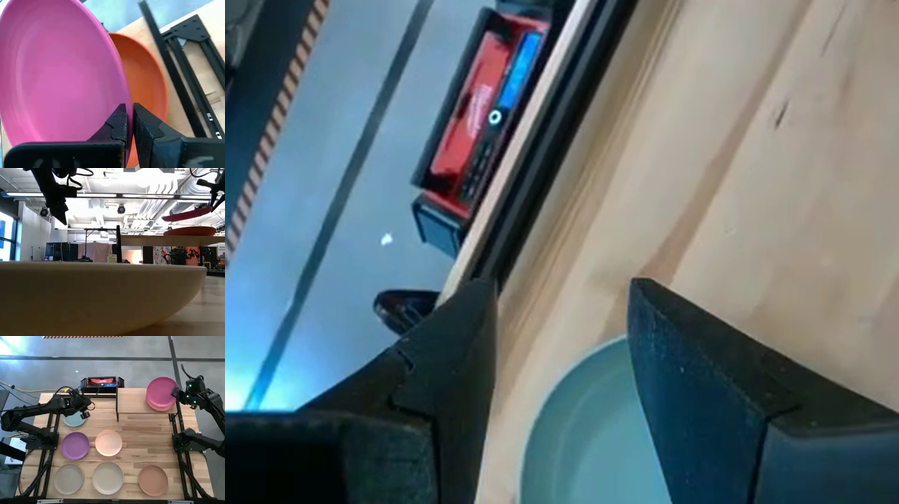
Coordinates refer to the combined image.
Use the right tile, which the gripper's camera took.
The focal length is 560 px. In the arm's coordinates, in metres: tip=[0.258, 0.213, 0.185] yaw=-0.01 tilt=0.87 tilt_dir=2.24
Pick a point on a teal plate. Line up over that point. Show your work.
Teal plate: pixel (585, 435)
Spot straight below the gripper: (793, 340)
Error right in the picture ≈ -0.112 m
Error up in the picture ≈ -0.047 m
Picture right, in the arm's axes = (cos(yaw), sin(yaw)) = (cos(-0.01), sin(-0.01)) = (1.000, -0.010)
Picture up, in the arm's axes = (-sin(yaw), cos(yaw)) = (0.010, 1.000)
Move = error right × picture right + error up × picture up = -0.112 × (1.000, -0.010) + (-0.047) × (0.010, 1.000) = (-0.112, -0.046) m
Target = tip + move = (0.258, 0.213) + (-0.112, -0.046) = (0.146, 0.167) m
Distance to move = √((-0.112)² + (-0.046)²) = 0.121 m
Lined up before moving (within 0.02 m)? 0.121 ≥ 0.02, so no
